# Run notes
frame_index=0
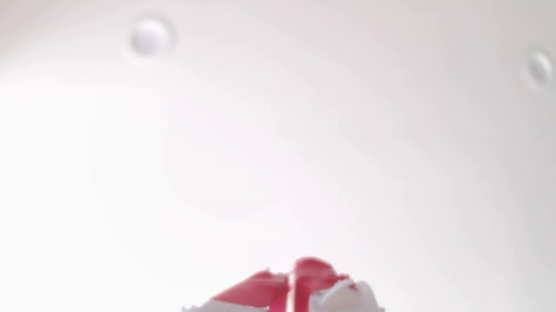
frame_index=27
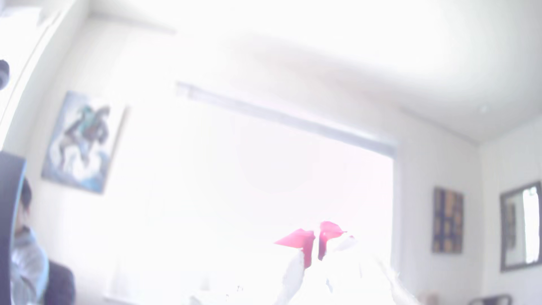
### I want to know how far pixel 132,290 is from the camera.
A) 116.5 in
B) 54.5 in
B)

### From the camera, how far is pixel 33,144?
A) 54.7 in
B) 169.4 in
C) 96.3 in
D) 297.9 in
A)

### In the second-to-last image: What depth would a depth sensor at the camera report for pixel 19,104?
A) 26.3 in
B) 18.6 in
A)

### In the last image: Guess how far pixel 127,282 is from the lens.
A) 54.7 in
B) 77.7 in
A)

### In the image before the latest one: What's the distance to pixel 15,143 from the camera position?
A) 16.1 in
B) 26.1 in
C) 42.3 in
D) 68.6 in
B)

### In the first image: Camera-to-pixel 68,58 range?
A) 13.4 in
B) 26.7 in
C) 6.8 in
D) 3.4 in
B)

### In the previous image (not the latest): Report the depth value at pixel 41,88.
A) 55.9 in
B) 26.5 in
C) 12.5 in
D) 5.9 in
B)

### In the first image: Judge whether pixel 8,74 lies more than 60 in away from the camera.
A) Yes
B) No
B)

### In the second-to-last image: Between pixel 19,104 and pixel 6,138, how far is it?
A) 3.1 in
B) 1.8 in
B)

